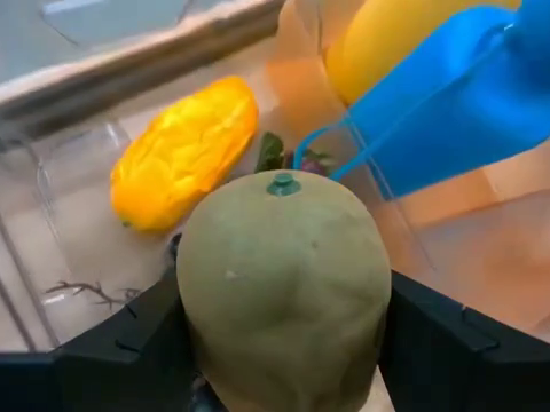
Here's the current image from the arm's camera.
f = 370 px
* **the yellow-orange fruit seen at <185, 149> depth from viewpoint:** 20 centimeters
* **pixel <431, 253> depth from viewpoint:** 22 centimeters
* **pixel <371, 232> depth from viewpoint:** 8 centimeters
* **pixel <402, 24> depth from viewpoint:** 22 centimeters
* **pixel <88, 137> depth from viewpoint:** 22 centimeters
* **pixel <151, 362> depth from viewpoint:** 6 centimeters
